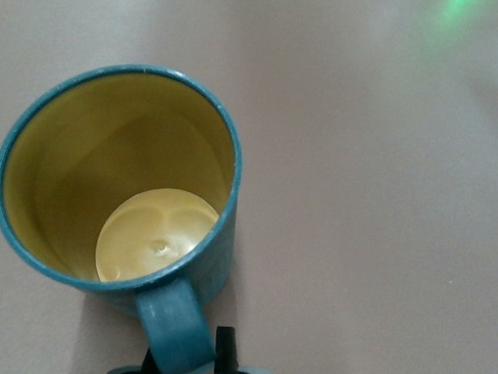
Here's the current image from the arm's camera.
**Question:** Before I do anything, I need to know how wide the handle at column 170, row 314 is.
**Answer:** 1.7 cm.

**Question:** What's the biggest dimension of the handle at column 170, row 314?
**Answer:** 2.6 cm.

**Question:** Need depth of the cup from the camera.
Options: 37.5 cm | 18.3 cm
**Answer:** 18.3 cm

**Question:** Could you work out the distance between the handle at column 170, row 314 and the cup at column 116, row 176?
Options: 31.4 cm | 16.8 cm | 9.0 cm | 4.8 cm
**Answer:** 9.0 cm

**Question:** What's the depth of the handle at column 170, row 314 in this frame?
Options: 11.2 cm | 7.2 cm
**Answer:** 11.2 cm

